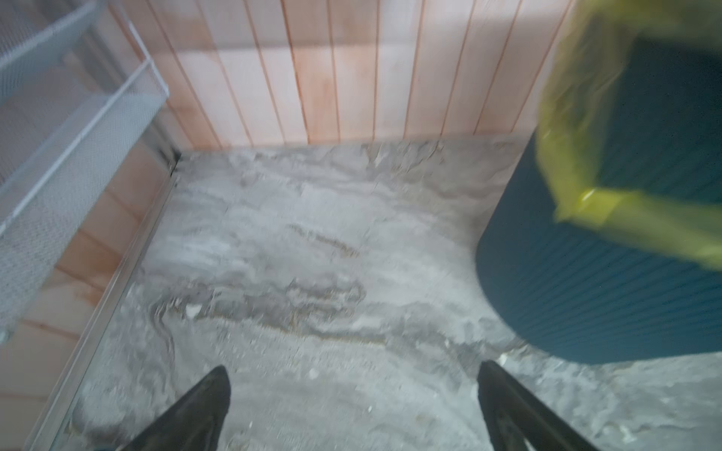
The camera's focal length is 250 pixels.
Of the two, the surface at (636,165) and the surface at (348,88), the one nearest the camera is the surface at (636,165).
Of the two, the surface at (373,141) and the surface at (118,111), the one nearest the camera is the surface at (118,111).
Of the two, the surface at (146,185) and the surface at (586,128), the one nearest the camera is the surface at (586,128).
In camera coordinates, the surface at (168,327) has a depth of 0.32 m.
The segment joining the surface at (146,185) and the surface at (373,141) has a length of 0.44 m.
